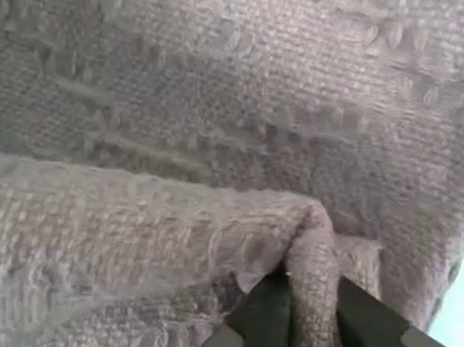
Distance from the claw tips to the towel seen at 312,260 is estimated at 1.8 centimeters.
